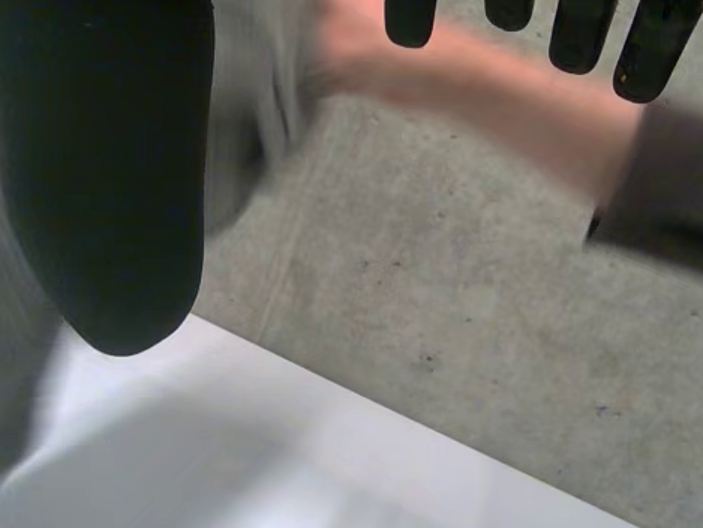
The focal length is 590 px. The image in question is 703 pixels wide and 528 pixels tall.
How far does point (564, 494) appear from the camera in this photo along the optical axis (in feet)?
2.198

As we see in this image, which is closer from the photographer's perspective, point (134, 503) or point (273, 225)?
point (134, 503)

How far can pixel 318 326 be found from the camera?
2.426ft

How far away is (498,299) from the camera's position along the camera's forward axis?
2.189ft

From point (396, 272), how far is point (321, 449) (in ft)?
0.706

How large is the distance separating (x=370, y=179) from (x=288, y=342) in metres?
0.230

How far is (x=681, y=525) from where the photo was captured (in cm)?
64.5

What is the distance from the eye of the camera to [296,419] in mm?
636

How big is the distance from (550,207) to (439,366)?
225mm

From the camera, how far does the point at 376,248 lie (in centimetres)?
70.2

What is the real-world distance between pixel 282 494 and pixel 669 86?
1.789 ft

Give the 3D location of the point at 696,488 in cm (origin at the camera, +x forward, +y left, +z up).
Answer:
(63.4, -37.9, -24.7)

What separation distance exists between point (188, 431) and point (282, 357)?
20.7 centimetres

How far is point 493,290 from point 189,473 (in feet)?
1.194

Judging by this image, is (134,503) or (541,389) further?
(541,389)

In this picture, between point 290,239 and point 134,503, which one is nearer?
point 134,503

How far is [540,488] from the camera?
0.667 meters

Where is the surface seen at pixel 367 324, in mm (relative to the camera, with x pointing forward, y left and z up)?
(720, -21, -72)

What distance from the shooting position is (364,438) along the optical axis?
0.644 m

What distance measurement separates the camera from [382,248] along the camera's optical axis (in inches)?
27.54

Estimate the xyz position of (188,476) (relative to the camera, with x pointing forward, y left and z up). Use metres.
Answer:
(0.508, 0.133, -0.174)
